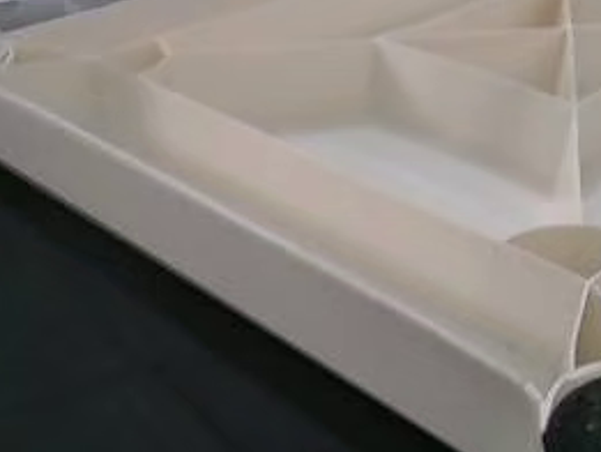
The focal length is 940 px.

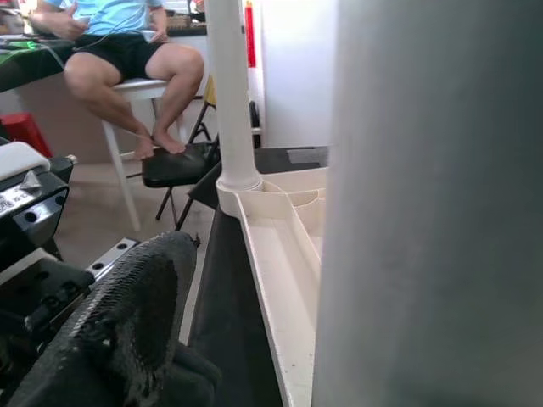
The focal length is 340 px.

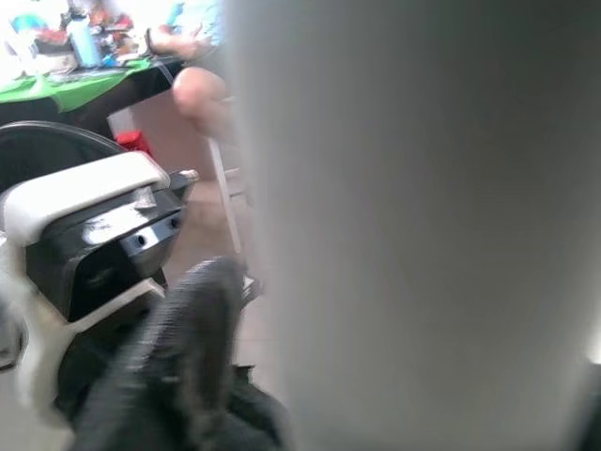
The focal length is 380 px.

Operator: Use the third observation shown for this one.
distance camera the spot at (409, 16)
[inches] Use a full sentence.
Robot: The spot at (409, 16) appears at a camera distance of 1.7 in.
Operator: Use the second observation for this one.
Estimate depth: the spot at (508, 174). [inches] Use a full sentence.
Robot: The spot at (508, 174) sits 2.0 in from the camera.
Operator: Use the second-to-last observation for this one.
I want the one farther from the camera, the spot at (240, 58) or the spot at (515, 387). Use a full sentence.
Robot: Of the spot at (240, 58) and the spot at (515, 387), the one sitting further away is the spot at (240, 58).
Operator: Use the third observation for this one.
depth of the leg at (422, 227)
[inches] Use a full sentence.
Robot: The estimated depth of the leg at (422, 227) from the camera is 1.9 in.
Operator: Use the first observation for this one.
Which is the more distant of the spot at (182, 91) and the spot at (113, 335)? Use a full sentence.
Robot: Between the spot at (182, 91) and the spot at (113, 335), the object deeper in the scene is the spot at (182, 91).
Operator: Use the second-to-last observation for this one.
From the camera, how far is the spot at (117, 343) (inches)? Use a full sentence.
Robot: The spot at (117, 343) has a depth from the camera of 2.4 in.
